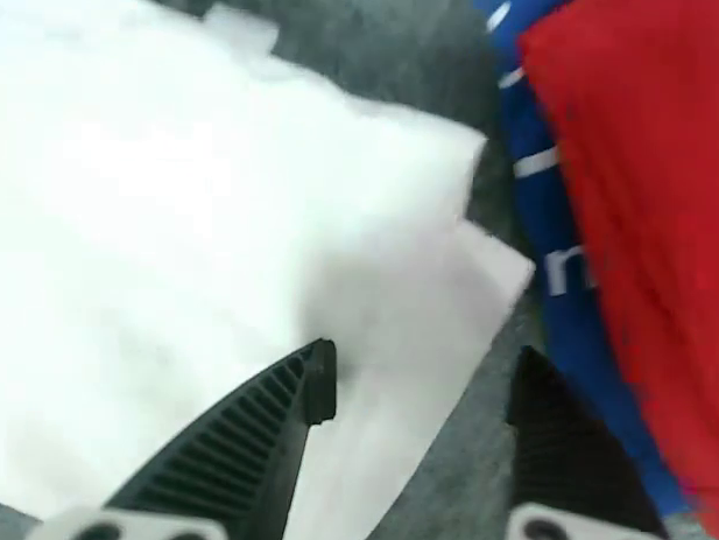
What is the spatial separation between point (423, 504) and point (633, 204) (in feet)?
0.379

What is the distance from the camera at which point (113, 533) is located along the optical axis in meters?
0.071

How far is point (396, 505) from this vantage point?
0.169 m

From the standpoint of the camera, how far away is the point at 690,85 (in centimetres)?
9.7

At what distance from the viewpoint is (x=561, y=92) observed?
0.103m

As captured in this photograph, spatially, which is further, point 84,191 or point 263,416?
point 84,191

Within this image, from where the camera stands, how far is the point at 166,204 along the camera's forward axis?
13.6 centimetres

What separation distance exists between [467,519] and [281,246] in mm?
108

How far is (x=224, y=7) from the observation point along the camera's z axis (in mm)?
131

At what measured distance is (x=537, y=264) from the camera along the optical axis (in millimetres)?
148

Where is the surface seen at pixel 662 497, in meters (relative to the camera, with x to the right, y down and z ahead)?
(0.085, 0.064, 0.145)

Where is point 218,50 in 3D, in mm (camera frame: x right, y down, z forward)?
(-33, -51, 125)

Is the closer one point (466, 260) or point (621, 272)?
point (621, 272)

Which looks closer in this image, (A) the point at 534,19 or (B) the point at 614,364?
(A) the point at 534,19

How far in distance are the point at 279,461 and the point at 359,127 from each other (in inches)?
3.16

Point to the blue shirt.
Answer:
(571, 225)

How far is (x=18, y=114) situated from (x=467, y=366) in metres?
0.137

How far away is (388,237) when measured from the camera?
14.3 cm
